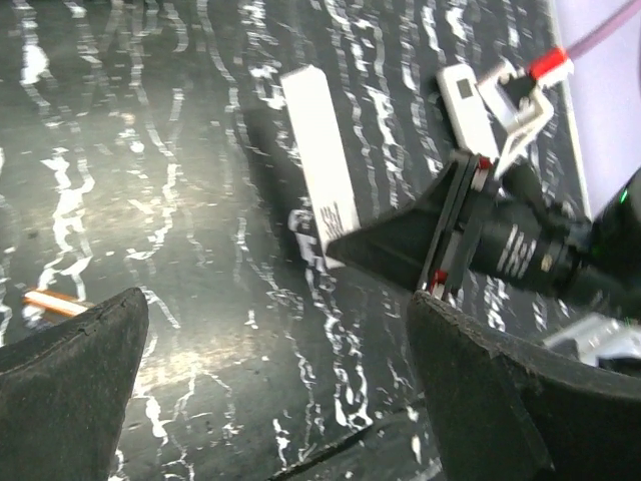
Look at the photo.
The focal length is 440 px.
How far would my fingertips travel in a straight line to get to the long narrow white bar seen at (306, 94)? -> 23.5cm, roughly.
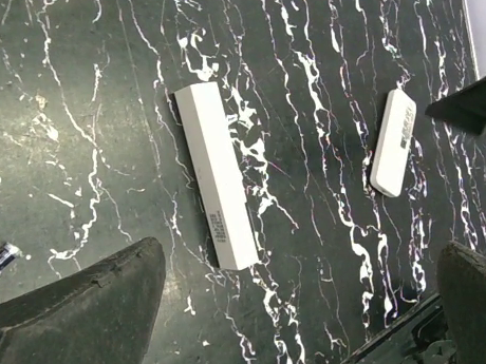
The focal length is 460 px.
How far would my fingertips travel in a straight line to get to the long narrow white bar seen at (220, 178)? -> 22.2cm, roughly.
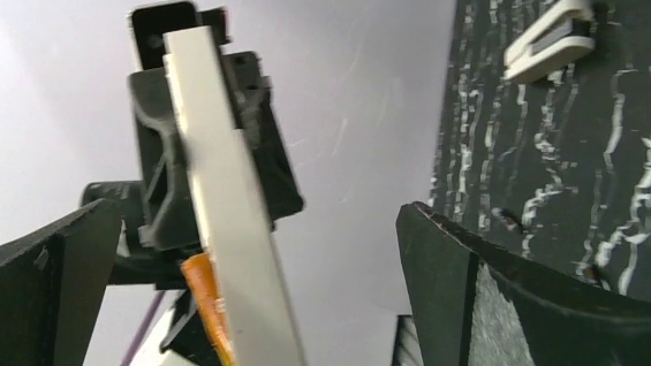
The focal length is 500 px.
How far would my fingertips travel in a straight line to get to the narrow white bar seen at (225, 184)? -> 2.9cm, roughly.
